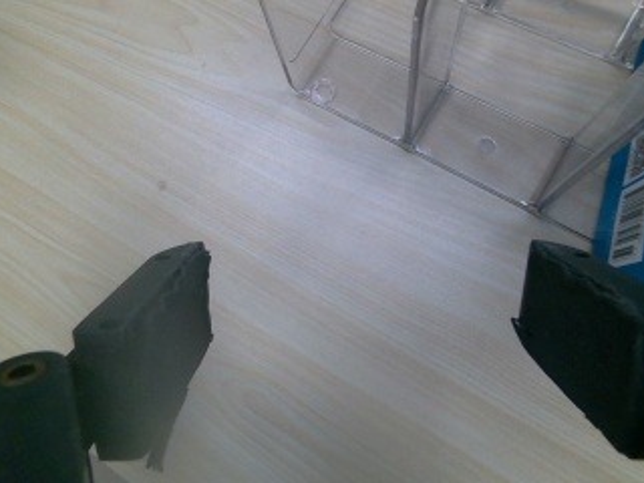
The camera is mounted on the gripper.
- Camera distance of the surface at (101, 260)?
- 27.1 cm
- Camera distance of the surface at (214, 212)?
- 26.5 cm
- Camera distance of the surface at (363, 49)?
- 26.9 cm
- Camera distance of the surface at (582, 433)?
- 21.0 cm
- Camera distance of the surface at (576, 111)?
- 24.1 cm
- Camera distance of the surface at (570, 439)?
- 21.0 cm
